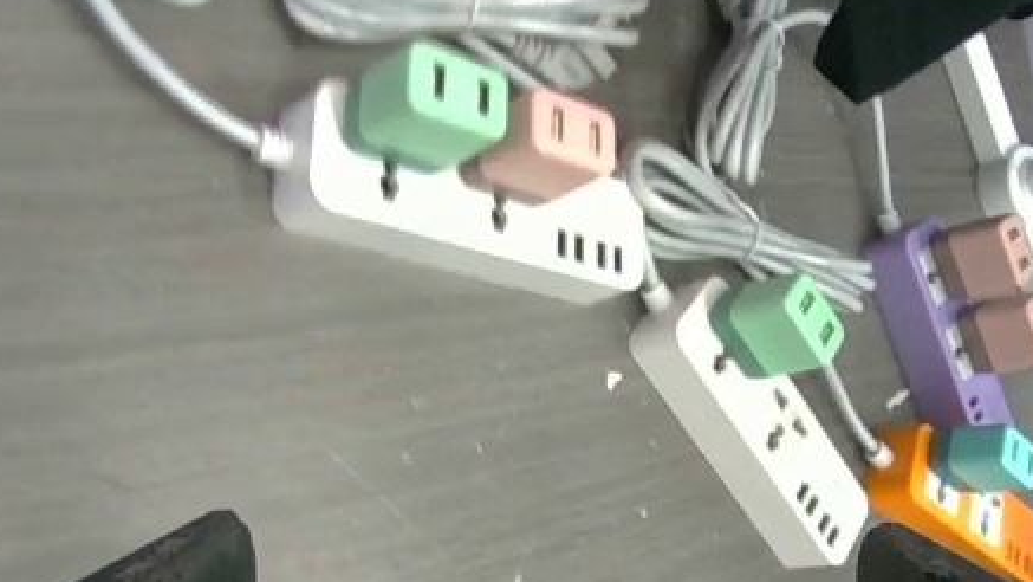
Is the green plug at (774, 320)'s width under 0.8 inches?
No
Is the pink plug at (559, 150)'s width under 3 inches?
Yes
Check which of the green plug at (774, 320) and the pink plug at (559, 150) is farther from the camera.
The green plug
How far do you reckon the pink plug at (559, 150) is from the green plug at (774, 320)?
5 inches
